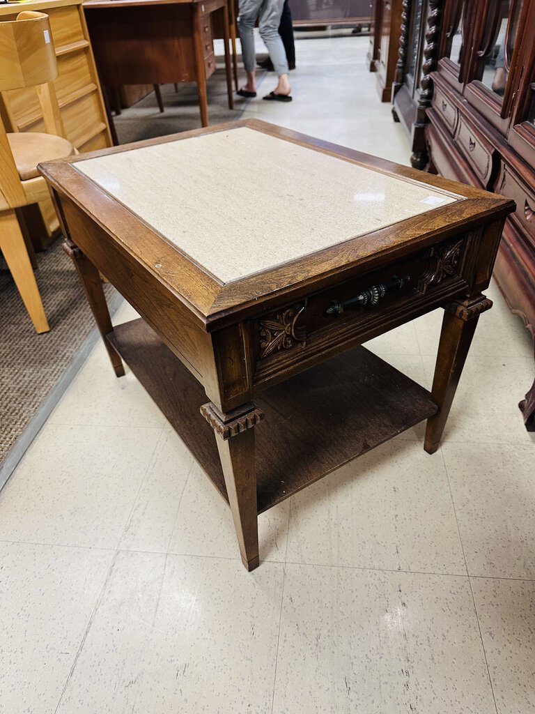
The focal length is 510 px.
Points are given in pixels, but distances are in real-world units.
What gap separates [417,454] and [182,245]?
29.3 inches

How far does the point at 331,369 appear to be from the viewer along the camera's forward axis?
1.17m

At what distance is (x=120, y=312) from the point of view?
5.75 ft

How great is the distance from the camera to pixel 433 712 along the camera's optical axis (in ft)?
2.48

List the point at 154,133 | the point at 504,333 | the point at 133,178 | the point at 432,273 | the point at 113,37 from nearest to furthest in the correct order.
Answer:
the point at 432,273 < the point at 133,178 < the point at 504,333 < the point at 113,37 < the point at 154,133

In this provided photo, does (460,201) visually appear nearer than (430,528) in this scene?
Yes

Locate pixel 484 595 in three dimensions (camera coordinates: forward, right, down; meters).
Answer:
(0.90, 0.38, 0.42)

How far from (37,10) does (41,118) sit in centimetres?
35

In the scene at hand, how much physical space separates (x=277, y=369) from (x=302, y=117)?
10.8 ft

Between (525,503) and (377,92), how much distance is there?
378 centimetres

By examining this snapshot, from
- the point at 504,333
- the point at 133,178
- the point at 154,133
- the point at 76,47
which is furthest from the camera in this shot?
the point at 154,133

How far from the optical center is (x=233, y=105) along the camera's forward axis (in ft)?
12.5

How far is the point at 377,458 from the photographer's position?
3.81 ft

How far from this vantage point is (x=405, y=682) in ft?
2.60

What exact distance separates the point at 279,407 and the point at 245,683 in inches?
19.6

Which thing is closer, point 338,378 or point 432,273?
point 432,273

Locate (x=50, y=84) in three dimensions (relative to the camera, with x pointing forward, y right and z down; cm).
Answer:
(174, -74, -93)

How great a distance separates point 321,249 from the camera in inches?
27.1

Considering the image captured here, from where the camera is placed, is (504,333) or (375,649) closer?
(375,649)

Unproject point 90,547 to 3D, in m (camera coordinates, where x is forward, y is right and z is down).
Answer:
(1.01, -0.35, 0.38)

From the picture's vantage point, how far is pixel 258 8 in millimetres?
3744

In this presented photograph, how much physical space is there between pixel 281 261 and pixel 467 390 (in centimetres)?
85

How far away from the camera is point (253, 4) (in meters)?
3.69
